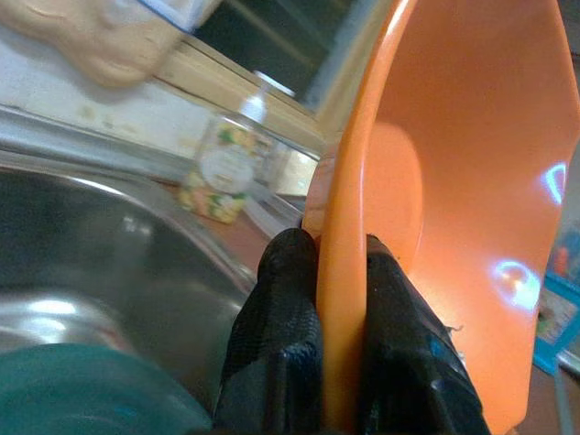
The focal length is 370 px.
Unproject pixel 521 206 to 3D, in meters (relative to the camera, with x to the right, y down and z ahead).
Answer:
(0.123, -0.006, 0.194)

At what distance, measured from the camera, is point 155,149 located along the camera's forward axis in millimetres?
497

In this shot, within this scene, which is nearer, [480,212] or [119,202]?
[480,212]

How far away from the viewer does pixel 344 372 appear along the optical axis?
61mm

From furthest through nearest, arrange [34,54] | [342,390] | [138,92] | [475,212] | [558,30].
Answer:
[138,92] > [34,54] > [475,212] > [558,30] > [342,390]

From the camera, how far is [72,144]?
39.2cm

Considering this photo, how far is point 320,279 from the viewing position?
64 millimetres

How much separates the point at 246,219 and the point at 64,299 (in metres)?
0.241

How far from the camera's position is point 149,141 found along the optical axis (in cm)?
48.7

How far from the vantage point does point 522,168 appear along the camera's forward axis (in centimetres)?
19.1

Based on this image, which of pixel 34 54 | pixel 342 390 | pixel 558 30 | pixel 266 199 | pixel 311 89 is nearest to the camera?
pixel 342 390

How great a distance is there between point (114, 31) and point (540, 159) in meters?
0.394

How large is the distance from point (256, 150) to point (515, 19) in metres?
0.333

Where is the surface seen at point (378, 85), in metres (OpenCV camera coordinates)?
(0.017, -0.025, 0.069)

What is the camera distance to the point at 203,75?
1.662 feet

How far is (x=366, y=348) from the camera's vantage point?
0.060 meters

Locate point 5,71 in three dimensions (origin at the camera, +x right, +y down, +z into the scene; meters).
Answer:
(-0.266, -0.136, 0.347)

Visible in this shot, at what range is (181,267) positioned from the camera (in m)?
0.373

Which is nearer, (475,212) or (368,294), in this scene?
(368,294)

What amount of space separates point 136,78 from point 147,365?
1.006 feet

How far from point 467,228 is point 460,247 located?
0.011m

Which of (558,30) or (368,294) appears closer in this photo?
(368,294)

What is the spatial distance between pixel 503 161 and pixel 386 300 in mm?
163
